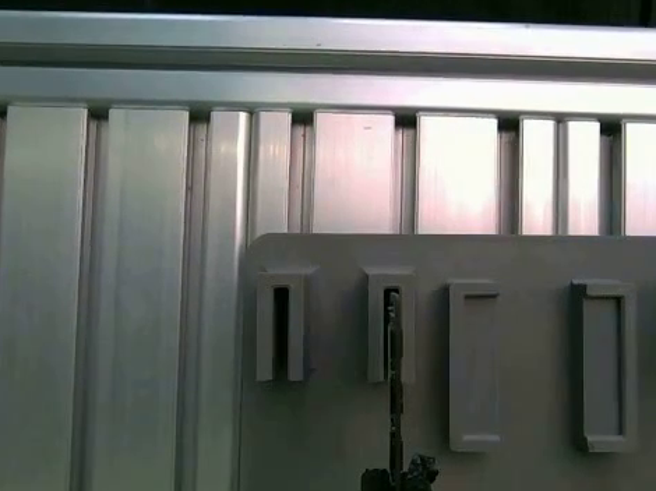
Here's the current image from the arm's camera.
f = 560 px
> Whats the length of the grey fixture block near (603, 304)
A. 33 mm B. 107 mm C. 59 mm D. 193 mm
C
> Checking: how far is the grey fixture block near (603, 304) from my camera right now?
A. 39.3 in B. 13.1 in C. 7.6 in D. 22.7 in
C
